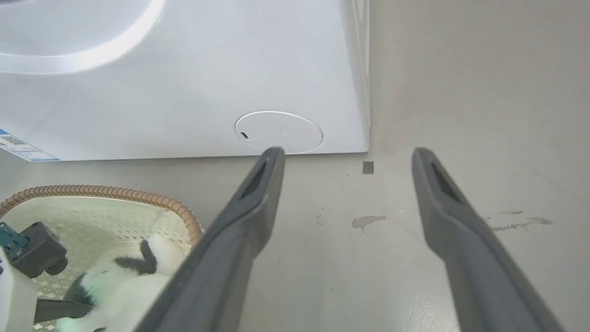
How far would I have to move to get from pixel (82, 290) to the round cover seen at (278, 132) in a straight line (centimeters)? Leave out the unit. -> 29.5
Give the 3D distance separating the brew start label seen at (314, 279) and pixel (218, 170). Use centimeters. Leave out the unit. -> Not found.
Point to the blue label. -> (12, 143)
